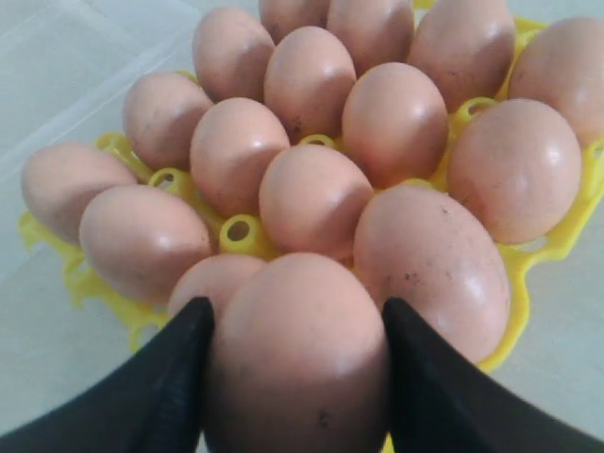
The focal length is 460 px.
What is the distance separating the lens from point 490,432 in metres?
0.065

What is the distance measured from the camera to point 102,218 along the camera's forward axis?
0.567 feet

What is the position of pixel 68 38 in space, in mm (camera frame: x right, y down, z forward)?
(-191, -139, 386)

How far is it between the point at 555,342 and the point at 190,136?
0.177 meters

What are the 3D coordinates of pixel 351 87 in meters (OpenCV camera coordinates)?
(0.023, -0.054, 0.211)

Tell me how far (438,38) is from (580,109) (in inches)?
2.47

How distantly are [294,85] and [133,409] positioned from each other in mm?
161

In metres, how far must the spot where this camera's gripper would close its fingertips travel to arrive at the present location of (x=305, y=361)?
0.033

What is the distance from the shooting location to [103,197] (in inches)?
7.05

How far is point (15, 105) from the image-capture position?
347 mm

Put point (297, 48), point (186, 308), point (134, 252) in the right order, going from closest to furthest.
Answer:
point (186, 308)
point (134, 252)
point (297, 48)

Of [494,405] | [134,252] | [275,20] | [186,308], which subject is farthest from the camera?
[275,20]

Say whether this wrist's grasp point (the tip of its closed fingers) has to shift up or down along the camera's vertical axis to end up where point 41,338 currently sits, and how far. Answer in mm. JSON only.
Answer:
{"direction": "down", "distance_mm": 31}

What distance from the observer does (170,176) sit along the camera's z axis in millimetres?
217

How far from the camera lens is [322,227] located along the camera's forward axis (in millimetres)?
171

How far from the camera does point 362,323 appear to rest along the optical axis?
3.73 inches

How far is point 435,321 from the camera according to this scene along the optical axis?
0.146 metres

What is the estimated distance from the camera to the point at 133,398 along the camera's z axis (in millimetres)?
73

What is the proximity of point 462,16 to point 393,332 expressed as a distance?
0.492 feet

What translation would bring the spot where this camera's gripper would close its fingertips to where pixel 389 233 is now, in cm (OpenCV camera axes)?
(3.0, -2.3, 3.6)

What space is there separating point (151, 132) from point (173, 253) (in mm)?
68

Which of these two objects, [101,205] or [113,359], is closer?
[101,205]

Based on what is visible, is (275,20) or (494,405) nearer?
(494,405)

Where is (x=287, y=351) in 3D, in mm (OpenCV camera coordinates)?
(-2, 27, 88)

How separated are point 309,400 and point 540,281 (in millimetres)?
153

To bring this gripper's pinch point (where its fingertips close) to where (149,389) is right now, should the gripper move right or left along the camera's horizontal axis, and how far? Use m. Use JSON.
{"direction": "left", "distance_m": 0.024}

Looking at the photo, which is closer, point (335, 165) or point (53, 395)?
point (335, 165)
